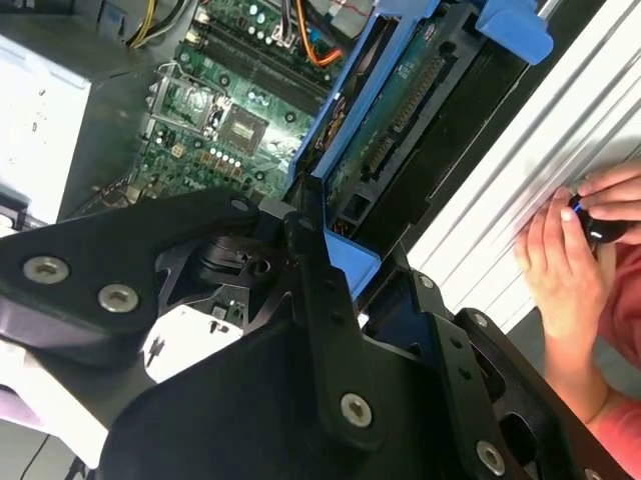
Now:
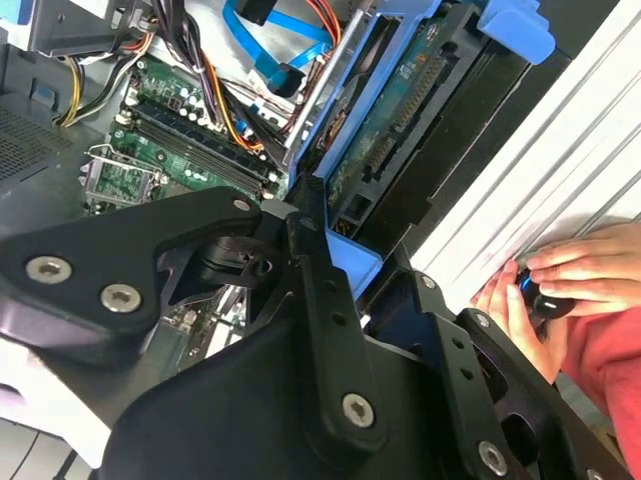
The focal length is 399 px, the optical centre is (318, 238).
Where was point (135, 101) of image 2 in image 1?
[207, 17]
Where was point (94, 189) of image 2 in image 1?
[159, 112]
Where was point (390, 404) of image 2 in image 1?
on the gripper
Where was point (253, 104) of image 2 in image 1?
[328, 13]
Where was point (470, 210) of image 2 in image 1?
[521, 137]
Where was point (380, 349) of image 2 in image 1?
on the gripper
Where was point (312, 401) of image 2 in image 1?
on the gripper
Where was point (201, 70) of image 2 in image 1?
out of view
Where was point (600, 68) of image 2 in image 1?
out of view
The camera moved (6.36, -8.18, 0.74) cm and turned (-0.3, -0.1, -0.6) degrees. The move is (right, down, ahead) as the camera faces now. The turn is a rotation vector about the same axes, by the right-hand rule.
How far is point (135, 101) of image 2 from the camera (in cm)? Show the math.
In image 1: (207, 17)
Lens distortion: small
Without the rotation = (207, 17) rotated by (0.3, 0.1, 0.6) degrees = (210, 13)
Disparity in y = 13 - 101 = -88 px
Pixels from centre = 13 - 238 = -225 px
Depth = (focal length * move down - pixels from centre * move ahead) / disparity = (399 * (-8.18) - (-225) * 0.74) / (-88) = (-3263.82 - (-166.5)) / (-88) = -3097.32 / (-88) = 35.2 cm
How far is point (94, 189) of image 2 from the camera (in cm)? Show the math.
In image 1: (159, 112)
Lens distortion: small
Without the rotation = (159, 112) rotated by (0.3, 0.1, 0.6) degrees = (161, 108)
Disparity in y = 108 - 189 = -81 px
Pixels from centre = 108 - 238 = -130 px
Depth = (focal length * move down - pixels from centre * move ahead) / disparity = (399 * (-8.18) - (-130) * 0.74) / (-81) = (-3263.82 - (-96.2)) / (-81) = -3167.62 / (-81) = 39.1 cm
